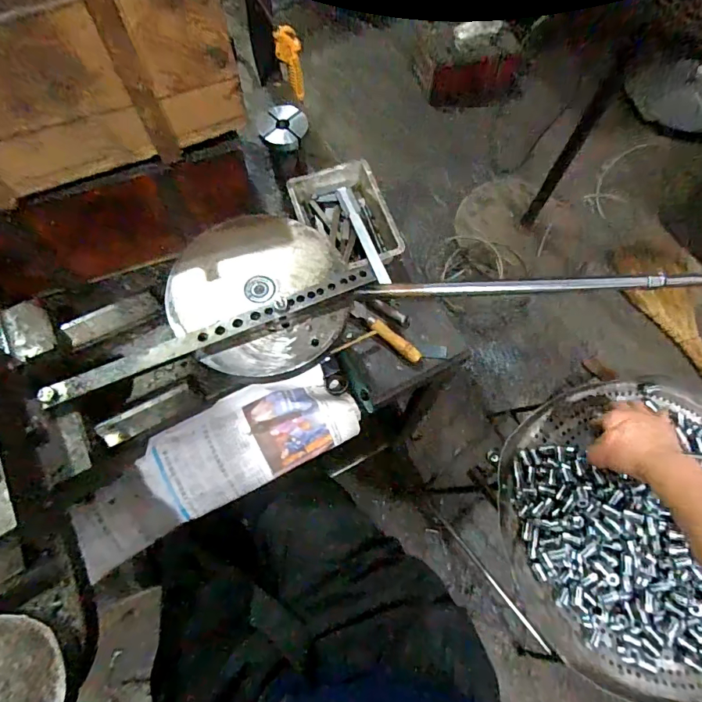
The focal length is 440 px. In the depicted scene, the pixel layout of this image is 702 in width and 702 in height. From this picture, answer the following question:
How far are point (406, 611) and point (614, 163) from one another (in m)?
1.713

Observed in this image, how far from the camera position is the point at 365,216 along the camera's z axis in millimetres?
653

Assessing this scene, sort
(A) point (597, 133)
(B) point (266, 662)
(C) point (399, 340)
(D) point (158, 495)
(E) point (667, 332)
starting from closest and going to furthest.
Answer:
1. (B) point (266, 662)
2. (D) point (158, 495)
3. (C) point (399, 340)
4. (E) point (667, 332)
5. (A) point (597, 133)

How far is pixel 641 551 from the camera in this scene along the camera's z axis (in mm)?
519

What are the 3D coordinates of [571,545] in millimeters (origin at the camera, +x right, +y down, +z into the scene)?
(267, 235, 536)

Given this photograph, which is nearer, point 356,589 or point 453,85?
point 356,589

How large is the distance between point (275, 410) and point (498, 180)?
4.796 feet

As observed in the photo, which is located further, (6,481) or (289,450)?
(289,450)

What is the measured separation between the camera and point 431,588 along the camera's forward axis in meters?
0.486

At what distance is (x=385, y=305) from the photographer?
0.596m

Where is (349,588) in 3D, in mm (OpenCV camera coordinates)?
(-1, 256, 478)

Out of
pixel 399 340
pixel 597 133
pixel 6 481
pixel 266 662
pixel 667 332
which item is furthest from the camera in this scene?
pixel 597 133

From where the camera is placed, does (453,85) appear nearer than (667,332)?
No

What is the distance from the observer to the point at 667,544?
1.709 feet

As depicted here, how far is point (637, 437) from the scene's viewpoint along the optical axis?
0.490 meters

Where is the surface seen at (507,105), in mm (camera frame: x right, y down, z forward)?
(547, -859, 1550)

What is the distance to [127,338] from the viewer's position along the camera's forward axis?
48.1cm

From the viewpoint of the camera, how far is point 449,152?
1.693 metres

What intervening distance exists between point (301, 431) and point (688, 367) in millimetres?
1373

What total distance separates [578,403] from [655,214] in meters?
1.359

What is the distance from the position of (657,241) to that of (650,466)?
1498mm

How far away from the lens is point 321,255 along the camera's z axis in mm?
490

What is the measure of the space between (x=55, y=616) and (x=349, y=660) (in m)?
0.270
